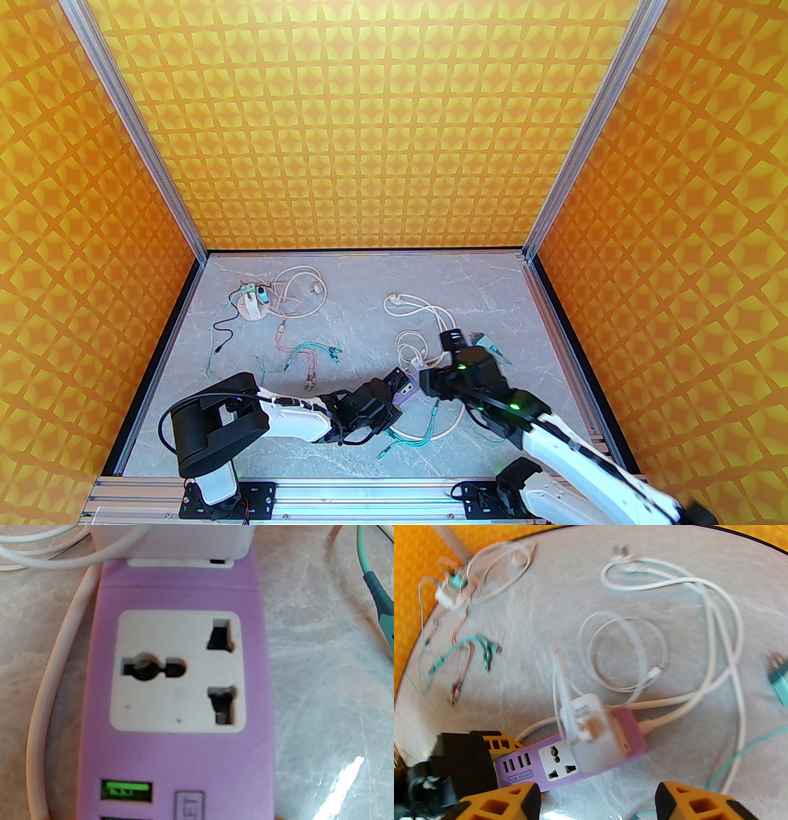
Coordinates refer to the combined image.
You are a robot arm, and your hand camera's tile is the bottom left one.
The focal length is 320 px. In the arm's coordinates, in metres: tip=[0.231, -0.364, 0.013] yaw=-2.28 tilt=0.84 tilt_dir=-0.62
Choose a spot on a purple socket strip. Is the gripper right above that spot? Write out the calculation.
Purple socket strip: at (174, 750)
Spot straight below the gripper: (148, 817)
Offset right in the picture ≈ 0.009 m
Offset up in the picture ≈ 0.019 m
Picture right, in the arm's axes = (cos(yaw), sin(yaw)) = (cos(-2.28), sin(-2.28)) = (-0.651, -0.759)
Picture up, in the arm's axes = (-sin(yaw), cos(yaw)) = (0.759, -0.651)
Move = offset right * picture right + offset up * picture up = 0.009 * (-0.651, -0.759) + 0.019 * (0.759, -0.651) = (0.009, -0.019) m
Goal = tip + move = (0.231, -0.364) + (0.009, -0.019) = (0.240, -0.383) m
Length of the move = sqrt(0.009^2 + (-0.019)^2) = 0.021 m
Lined up (within 0.02 m)? 0.021 >= 0.02, so no
